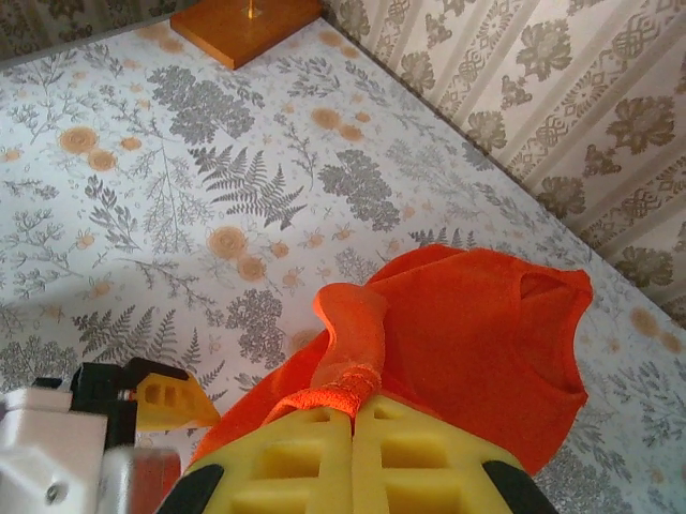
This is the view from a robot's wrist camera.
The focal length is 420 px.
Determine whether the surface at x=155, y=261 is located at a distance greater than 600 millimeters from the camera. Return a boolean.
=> false
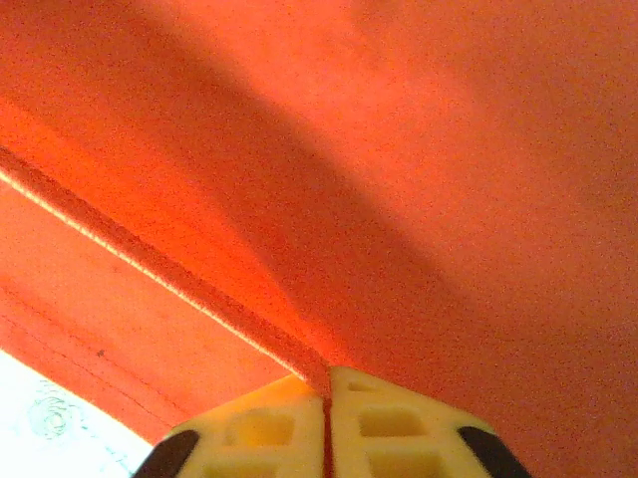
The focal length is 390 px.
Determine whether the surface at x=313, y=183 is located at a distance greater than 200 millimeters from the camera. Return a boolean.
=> false
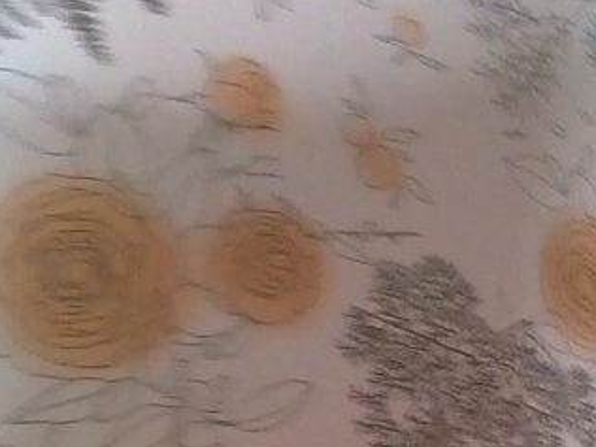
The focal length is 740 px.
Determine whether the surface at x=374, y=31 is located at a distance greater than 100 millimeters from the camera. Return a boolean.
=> true
